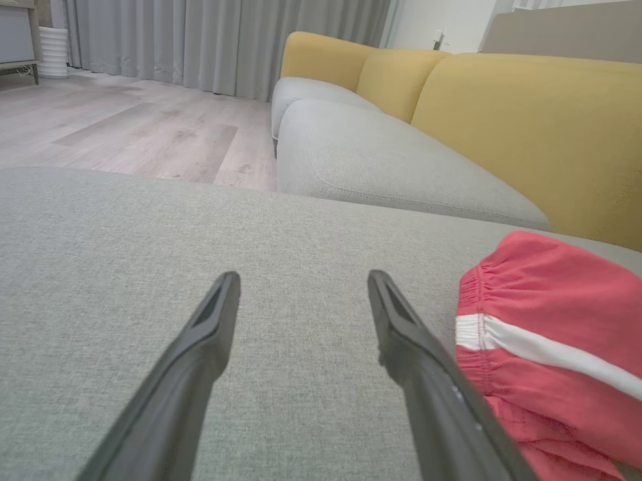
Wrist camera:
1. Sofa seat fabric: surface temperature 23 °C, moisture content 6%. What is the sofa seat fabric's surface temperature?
23 °C
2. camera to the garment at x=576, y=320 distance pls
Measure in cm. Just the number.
18.2
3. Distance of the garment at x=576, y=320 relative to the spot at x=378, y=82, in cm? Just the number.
228.8
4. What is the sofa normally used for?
Sitting or lounging on
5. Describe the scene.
A gripper with two dark fingers is held over a grey sofa seat, with a red piece of fabric with a white stripe lying on the right. The sofa has yellow backrests and extends into the background. Behind it are a light wood-look floor and long grey curtains.
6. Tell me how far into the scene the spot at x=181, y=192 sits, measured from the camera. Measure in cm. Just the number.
36.2
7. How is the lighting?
The scene is evenly lit with soft, diffuse light.
